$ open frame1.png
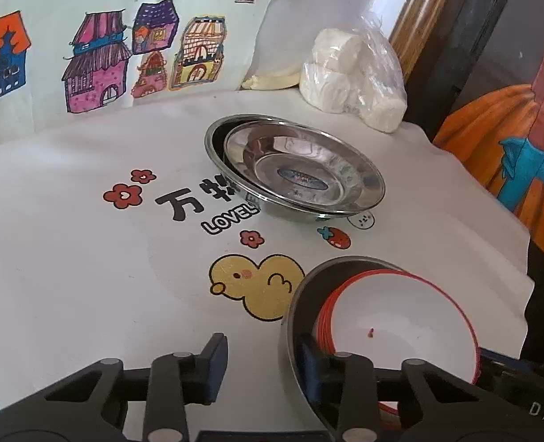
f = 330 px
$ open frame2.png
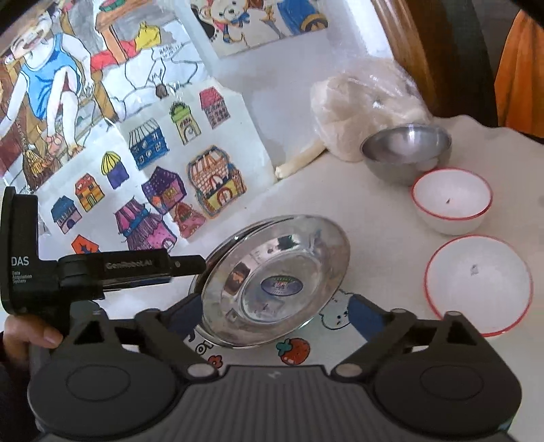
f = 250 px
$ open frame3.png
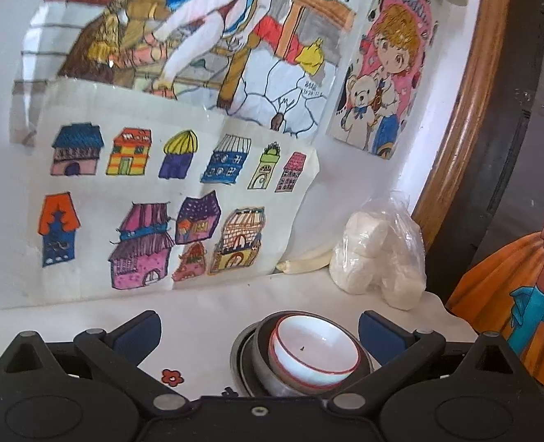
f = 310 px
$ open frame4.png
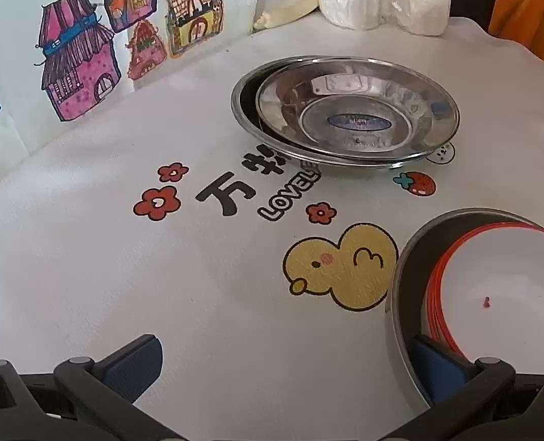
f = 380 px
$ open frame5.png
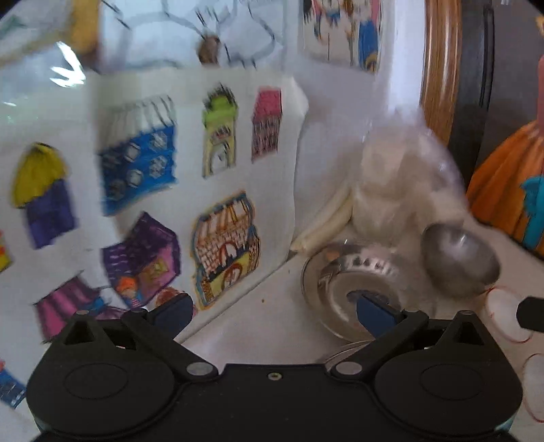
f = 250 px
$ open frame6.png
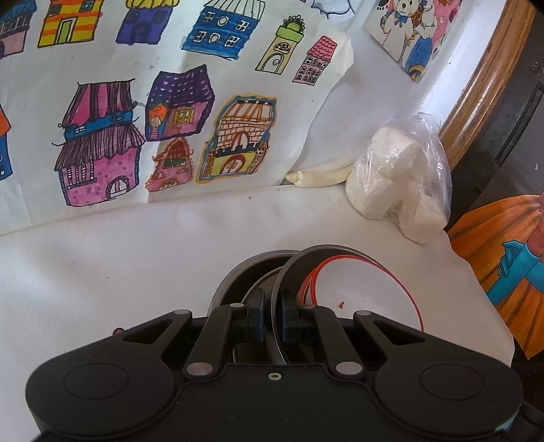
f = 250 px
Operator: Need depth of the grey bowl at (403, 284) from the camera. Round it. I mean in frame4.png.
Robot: 15 cm
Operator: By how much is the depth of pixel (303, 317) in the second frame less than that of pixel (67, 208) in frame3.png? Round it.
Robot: 5 cm
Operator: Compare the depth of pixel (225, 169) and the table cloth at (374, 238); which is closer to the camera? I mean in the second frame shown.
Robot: The table cloth at (374, 238)
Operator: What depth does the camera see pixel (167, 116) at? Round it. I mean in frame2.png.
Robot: 31 cm
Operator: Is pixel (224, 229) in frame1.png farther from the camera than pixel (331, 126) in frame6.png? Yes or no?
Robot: No
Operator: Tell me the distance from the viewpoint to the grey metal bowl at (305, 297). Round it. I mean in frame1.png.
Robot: 16 cm
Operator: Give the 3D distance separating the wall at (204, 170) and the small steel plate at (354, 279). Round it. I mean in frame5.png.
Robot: 21 cm
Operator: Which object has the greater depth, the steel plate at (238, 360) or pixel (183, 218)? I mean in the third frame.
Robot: Pixel (183, 218)
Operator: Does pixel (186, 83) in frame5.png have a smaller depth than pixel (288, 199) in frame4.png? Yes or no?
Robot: Yes
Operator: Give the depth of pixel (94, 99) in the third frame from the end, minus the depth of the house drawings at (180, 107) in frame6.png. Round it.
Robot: 13 cm
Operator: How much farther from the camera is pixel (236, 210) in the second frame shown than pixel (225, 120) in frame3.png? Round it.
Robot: 10 cm
